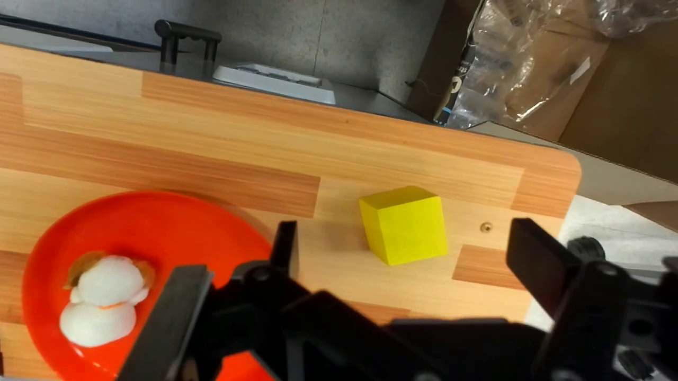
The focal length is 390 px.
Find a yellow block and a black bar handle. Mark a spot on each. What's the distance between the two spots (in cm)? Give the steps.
Yellow block: pixel (401, 212), depth ≈ 24.2 cm
Black bar handle: pixel (172, 30), depth ≈ 37.4 cm
Offset across the image ≈ 26.0 cm
Depth offset = 37.4 − 24.2 = 13.2 cm
Straight-line distance = √(offset across the image² + depth offset²) = √(26.0² + 13.2²) = 29.2 cm
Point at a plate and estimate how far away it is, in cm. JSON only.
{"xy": [163, 228], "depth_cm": 26.8}
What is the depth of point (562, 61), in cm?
75.9
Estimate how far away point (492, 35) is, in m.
0.735
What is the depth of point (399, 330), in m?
0.089
